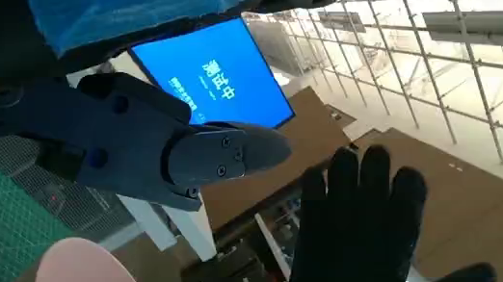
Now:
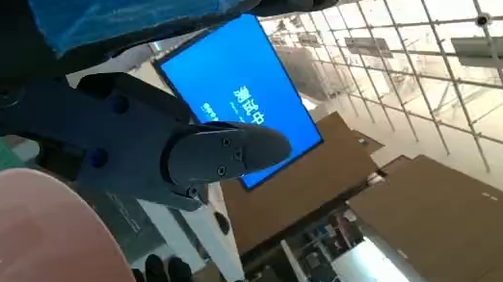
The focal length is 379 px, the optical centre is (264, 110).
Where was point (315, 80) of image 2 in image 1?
[289, 54]
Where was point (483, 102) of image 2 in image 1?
[451, 76]
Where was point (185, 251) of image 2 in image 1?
[155, 228]
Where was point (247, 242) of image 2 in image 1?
[220, 218]
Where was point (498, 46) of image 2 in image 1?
[467, 21]
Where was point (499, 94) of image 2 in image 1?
[467, 69]
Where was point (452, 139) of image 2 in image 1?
[421, 112]
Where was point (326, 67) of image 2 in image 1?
[299, 42]
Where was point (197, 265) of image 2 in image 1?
[167, 242]
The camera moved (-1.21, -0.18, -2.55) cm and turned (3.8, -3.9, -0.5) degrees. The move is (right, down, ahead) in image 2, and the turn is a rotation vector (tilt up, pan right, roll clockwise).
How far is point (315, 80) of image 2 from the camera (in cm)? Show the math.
Same point in image 1: (289, 54)
Lens distortion: small
Without the rotation = (289, 54) rotated by (-3.8, 3.9, 0.5) degrees = (315, 80)
Disparity in x = 315 - 315 = 0 px, too small to triangulate
Depth ≈ 582.5 cm
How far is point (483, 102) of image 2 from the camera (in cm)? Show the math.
Same point in image 1: (451, 76)
Lens distortion: small
Without the rotation = (451, 76) rotated by (-3.8, 3.9, 0.5) degrees = (484, 102)
Disparity in x = 484 - 483 = 1 px, too small to triangulate
Depth ≈ 369.3 cm
